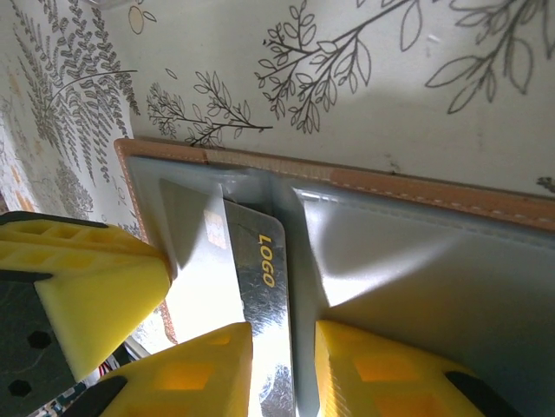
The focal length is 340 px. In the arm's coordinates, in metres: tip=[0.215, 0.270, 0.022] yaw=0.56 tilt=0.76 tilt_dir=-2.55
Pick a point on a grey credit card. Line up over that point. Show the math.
Grey credit card: at (257, 234)
Spot straight below the gripper: (303, 321)
Offset right in the picture: about -0.015 m
Offset up in the picture: about 0.025 m
Picture right, in the arm's axes = (cos(yaw), sin(yaw)) = (cos(0.56), sin(0.56)) = (0.847, 0.531)
Picture up, in the arm's axes = (-sin(yaw), cos(yaw)) = (-0.531, 0.847)
Move = offset right * picture right + offset up * picture up = -0.015 * (0.847, 0.531) + 0.025 * (-0.531, 0.847) = (-0.026, 0.013) m
New position = tip + move = (0.215, 0.270) + (-0.026, 0.013) = (0.189, 0.283) m
Distance to move = sqrt((-0.026)^2 + 0.013^2) = 0.029 m
Lined up already (within 0.02 m)? 0.029 >= 0.02, so no
